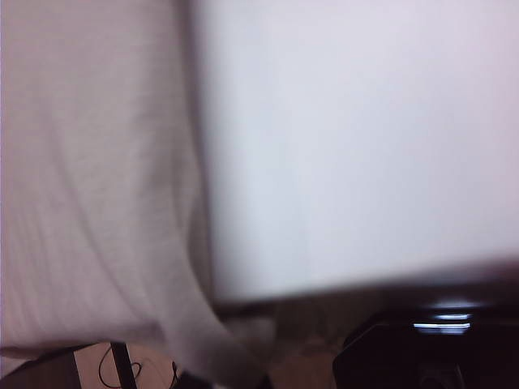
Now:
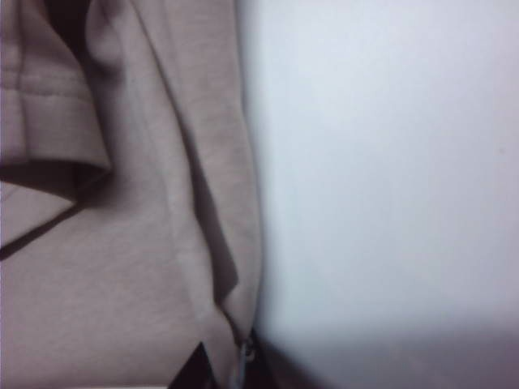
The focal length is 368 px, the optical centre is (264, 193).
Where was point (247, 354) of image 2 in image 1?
on the gripper
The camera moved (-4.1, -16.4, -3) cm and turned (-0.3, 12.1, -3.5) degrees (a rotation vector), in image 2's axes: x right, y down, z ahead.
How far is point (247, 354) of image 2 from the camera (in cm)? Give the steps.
Same point in image 1: it moves with the camera, so can't triangulate
Depth by eye ~ 8.6 cm
